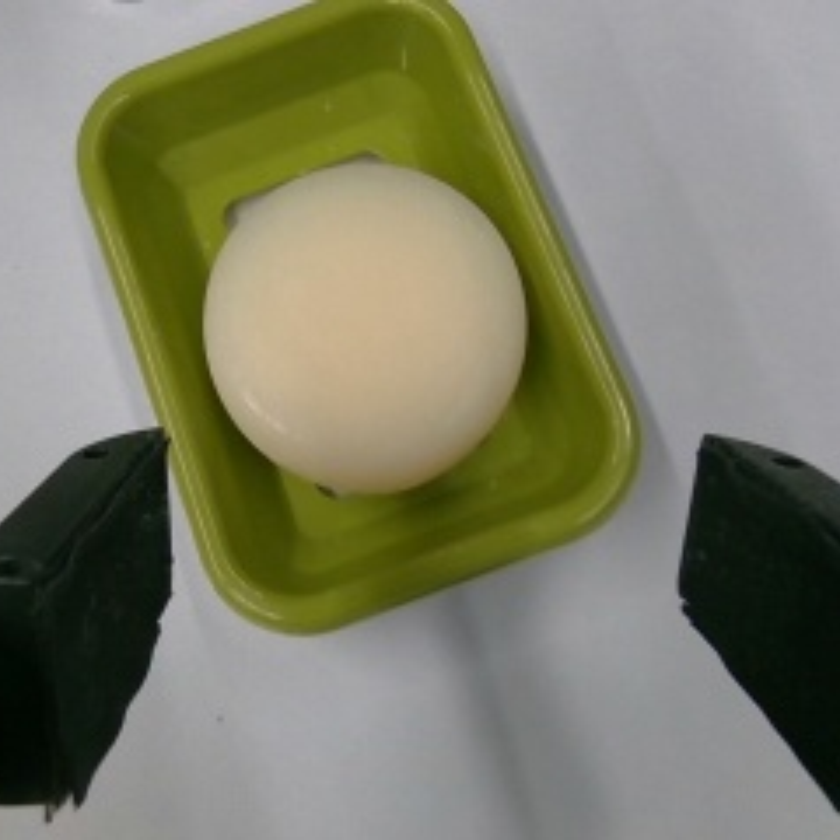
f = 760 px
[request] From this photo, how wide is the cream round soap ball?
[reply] 6.2 centimetres
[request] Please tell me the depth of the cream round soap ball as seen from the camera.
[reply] 14.5 centimetres
